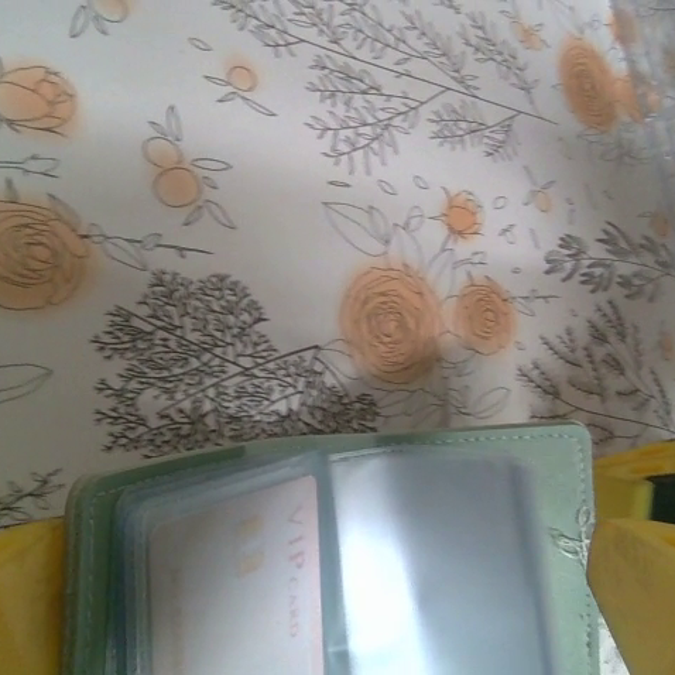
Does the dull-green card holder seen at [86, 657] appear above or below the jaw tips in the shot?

below

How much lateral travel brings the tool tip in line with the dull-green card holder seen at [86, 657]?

left: 4.4 cm

